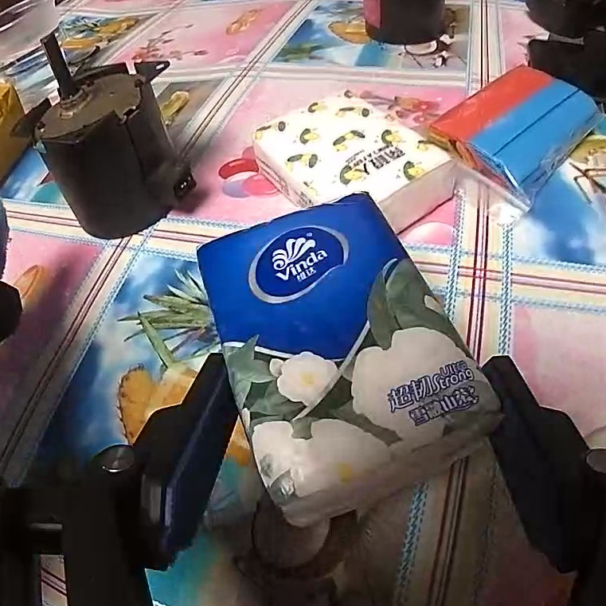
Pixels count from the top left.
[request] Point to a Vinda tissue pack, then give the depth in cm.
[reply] (x=341, y=322), 10.9 cm
